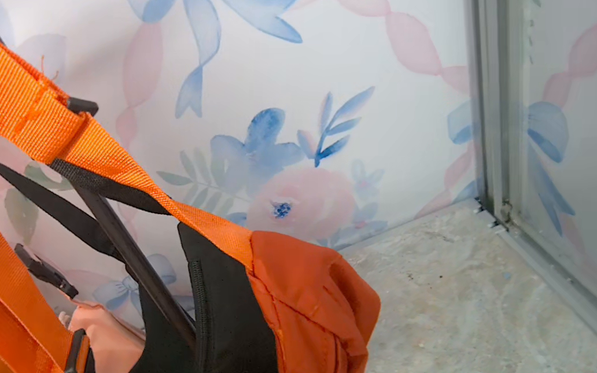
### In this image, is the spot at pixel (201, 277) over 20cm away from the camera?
Yes.

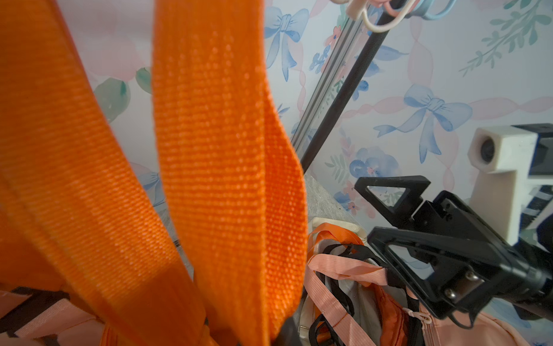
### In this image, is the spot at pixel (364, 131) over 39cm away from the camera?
Yes.

